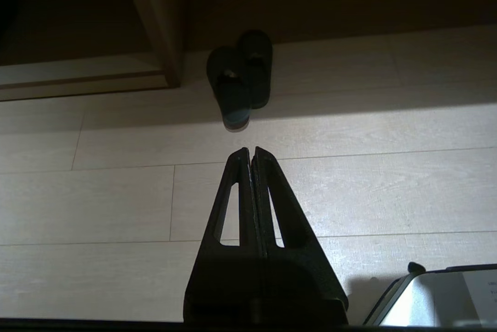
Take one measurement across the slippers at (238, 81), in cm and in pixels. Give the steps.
Actual size ≈ 18.1 cm
Edge pixels: (213, 91), (271, 70)
Apparent size = √((271 − 213)² + (91 − 70)²) = 62 px
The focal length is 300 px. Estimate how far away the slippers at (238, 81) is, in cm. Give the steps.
Depth = focal length × actual size / apparent size = 300 × 18.1 / 62 = 87.6 cm
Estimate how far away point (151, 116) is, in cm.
85.5
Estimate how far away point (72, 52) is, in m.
0.884
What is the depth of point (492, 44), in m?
0.826
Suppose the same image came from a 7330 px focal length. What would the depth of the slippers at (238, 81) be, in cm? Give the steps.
Depth = focal length × actual size / apparent size = 7330 × 18.1 / 62 = 2139.9 cm
